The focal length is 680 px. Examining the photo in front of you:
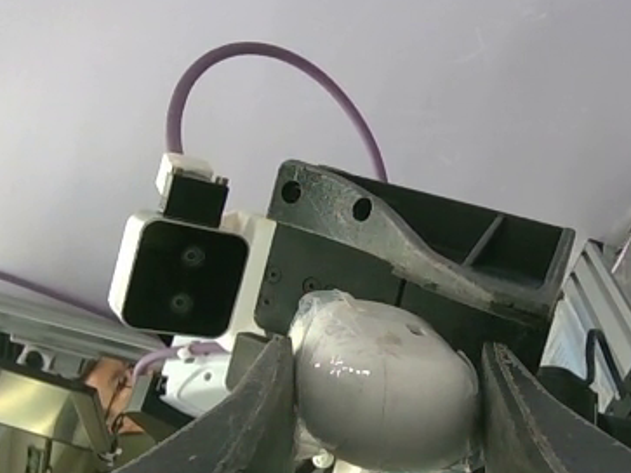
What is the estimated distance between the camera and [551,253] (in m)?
0.200

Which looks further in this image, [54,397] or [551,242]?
[54,397]

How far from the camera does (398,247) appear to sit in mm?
188

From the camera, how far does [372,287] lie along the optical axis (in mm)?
220

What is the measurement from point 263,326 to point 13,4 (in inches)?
22.57

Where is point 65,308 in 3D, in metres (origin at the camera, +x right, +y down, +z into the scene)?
(-0.288, 0.085, 0.831)

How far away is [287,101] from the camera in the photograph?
709mm

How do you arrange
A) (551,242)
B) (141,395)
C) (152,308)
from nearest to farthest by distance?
(551,242) < (152,308) < (141,395)

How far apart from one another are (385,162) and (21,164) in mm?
385

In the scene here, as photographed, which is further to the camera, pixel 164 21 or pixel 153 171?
pixel 153 171

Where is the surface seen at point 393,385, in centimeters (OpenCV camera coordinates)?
(1.5, 2.8, 12.7)

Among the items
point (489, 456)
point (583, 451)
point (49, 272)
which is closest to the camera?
point (583, 451)

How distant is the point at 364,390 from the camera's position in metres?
0.127

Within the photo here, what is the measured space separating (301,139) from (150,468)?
0.656 m

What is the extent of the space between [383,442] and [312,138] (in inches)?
24.20

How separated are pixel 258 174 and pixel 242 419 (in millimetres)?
658

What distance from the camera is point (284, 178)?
0.232 metres

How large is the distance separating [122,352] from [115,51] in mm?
329

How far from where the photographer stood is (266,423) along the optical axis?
10.0 centimetres

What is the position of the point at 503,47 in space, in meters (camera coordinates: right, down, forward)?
(0.187, -0.189, 0.666)

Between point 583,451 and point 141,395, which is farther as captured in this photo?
point 141,395

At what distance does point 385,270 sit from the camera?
0.216 metres

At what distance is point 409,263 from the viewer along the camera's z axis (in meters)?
0.181
